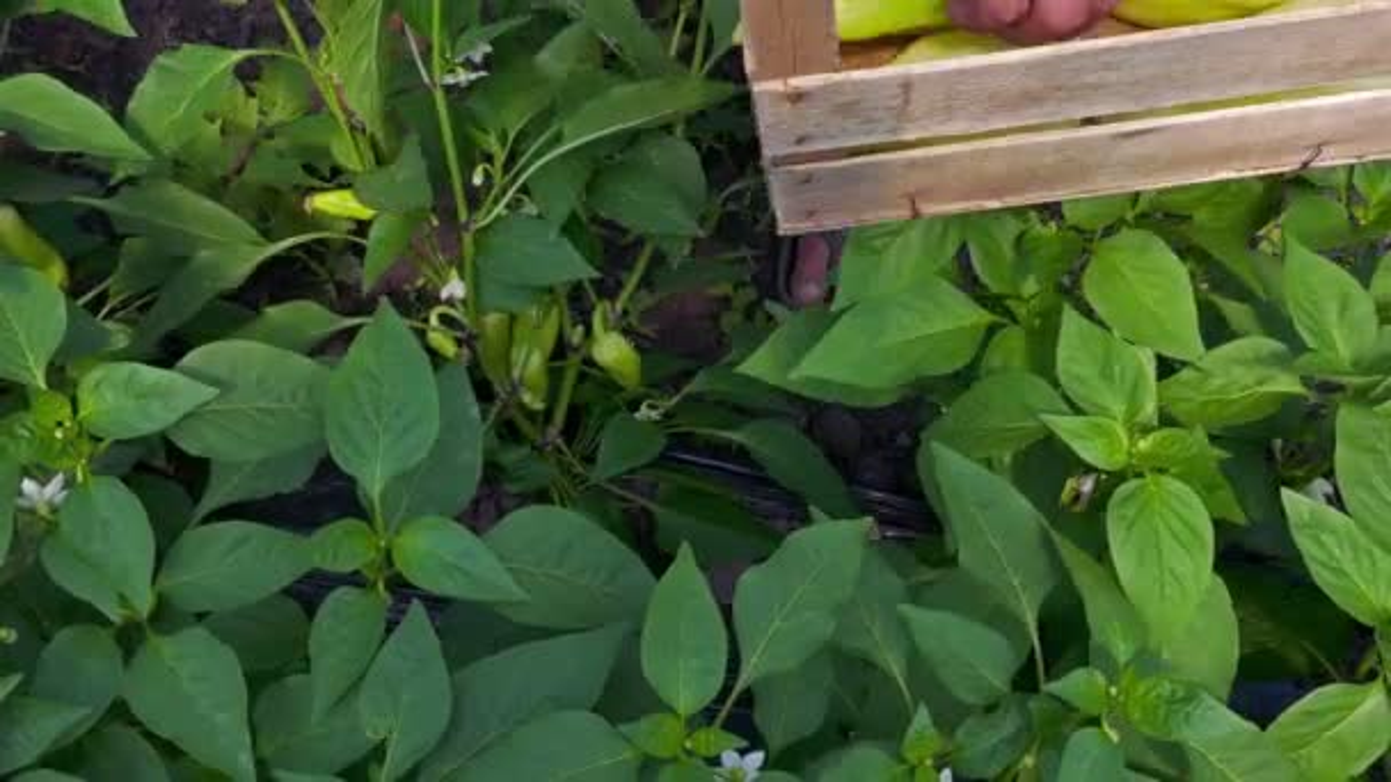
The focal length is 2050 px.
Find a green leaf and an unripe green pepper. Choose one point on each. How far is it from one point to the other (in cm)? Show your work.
Green leaf: pixel (383, 405), depth: about 106.1 cm
Unripe green pepper: pixel (534, 353), depth: about 137.0 cm
Gap across the image: about 6.3 cm
Depth gap = 137.0 - 106.1 = 30.9 cm
Straight-line distance = sqrt(gap across the image^2 + depth gap^2) = sqrt(6.3^2 + 30.9^2) = 31.5 cm
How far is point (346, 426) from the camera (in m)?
1.064
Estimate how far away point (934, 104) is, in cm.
100.3
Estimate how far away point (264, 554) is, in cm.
106.7
